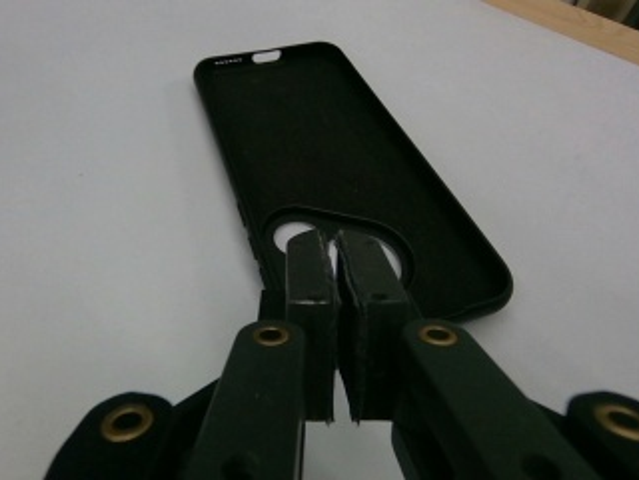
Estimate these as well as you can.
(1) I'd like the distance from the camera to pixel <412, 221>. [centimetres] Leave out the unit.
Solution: 17.0
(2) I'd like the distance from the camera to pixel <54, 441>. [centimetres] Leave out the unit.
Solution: 11.4
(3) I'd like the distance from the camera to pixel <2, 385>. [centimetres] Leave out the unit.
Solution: 12.1
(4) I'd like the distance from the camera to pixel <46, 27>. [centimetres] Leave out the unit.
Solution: 23.8
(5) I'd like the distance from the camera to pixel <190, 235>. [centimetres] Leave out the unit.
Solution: 15.9
